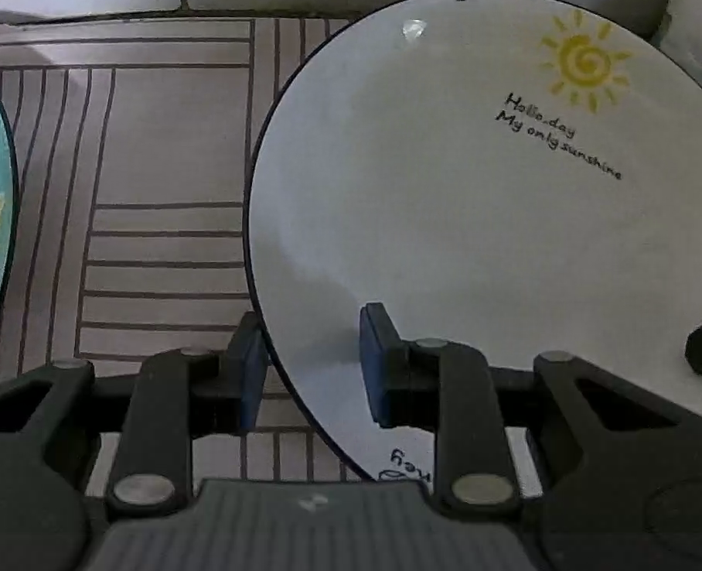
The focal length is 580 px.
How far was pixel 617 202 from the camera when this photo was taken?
198 mm

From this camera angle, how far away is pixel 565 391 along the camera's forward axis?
3.38 inches

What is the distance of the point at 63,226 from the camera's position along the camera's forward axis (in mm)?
188

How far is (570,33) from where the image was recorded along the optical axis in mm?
199

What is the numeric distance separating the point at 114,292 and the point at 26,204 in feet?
0.164

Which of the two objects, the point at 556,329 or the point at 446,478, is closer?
the point at 446,478

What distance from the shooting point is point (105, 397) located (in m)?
0.090

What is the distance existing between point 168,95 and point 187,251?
65 mm

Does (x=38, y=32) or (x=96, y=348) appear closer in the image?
(x=96, y=348)

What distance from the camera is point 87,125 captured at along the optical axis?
20.0 cm

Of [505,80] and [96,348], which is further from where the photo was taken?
[505,80]

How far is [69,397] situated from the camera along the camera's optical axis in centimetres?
8.1

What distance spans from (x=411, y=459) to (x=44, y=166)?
0.164 m

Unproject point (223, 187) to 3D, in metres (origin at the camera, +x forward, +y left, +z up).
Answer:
(0.200, 0.045, 0.034)

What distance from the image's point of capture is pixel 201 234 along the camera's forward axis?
0.638ft

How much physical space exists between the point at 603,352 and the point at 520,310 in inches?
1.36

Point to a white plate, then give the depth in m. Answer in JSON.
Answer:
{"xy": [520, 235], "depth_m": 0.197}

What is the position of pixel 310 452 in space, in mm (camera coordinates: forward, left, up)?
(180, 12, -54)
